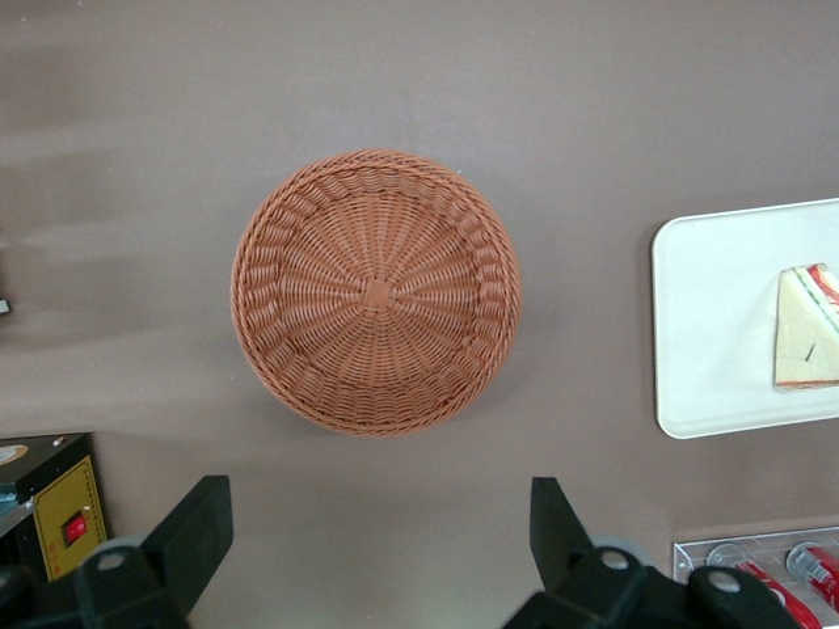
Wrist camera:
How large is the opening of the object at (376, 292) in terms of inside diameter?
Around 10.8in
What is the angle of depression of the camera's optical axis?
Around 79 deg
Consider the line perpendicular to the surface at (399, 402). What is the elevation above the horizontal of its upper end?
Around 36 deg
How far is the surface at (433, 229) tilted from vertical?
Around 87 deg
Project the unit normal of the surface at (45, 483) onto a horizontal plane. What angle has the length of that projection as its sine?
Around 88 deg
